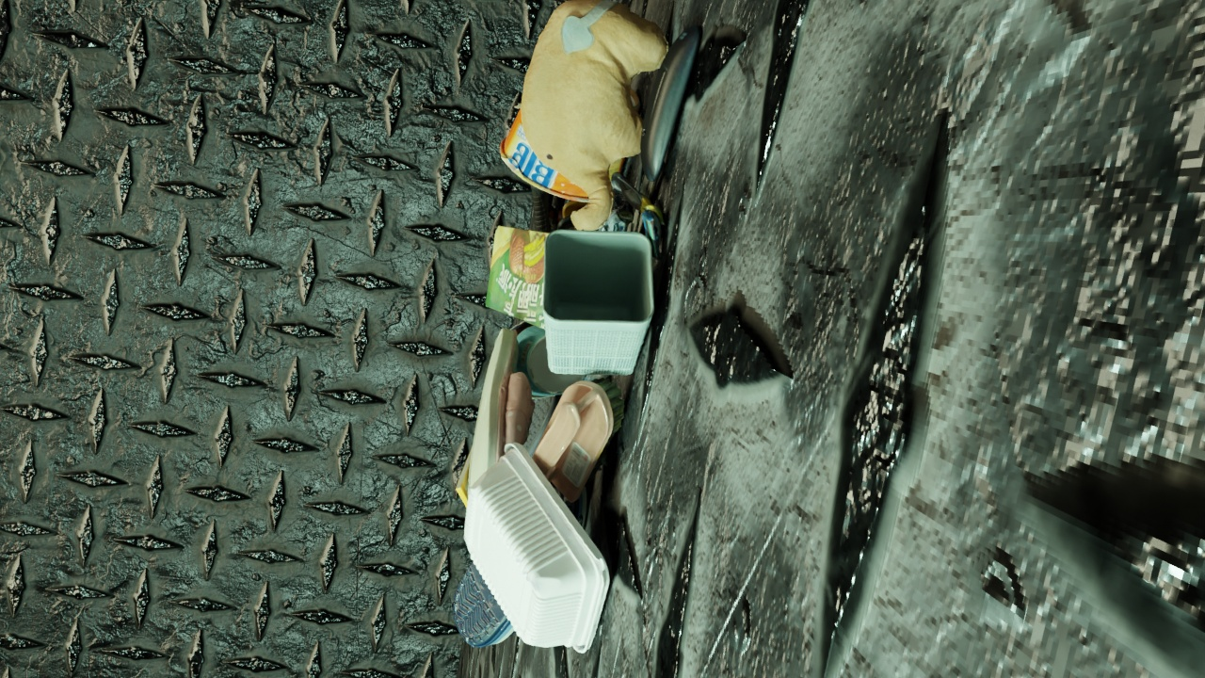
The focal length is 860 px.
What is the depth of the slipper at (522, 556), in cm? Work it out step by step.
Opposite edges: (526, 461), (526, 643)
True span across the view ≈ 20.3 cm
Apparent span = 643 − 461 = 182 px
Depth = focal length × true span ÷ apparent span = 860 × 20.3 ÷ 182 = 95.9 cm
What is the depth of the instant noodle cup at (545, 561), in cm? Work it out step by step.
Opposite edges: (476, 481), (591, 644)
True span across the view ≈ 18.3 cm
Apparent span = √((591 − 476)² + (644 − 481)²) = 199 px
Depth = focal length × true span ÷ apparent span = 860 × 18.3 ÷ 199 = 79.1 cm
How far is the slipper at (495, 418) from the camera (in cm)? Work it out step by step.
Opposite edges: (503, 329), (474, 483)
True span across the view ≈ 17.9 cm
Apparent span = √((503 − 474)² + (483 − 329)²) = 157 px
Depth = focal length × true span ÷ apparent span = 860 × 17.9 ÷ 157 = 98.1 cm
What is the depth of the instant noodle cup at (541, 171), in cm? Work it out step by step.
Opposite edges: (514, 117), (619, 170)
True span across the view ≈ 13.6 cm
Apparent span = √((619 − 514)² + (170 − 117)²) = 118 px
Depth = focal length × true span ÷ apparent span = 860 × 13.6 ÷ 118 = 99.1 cm
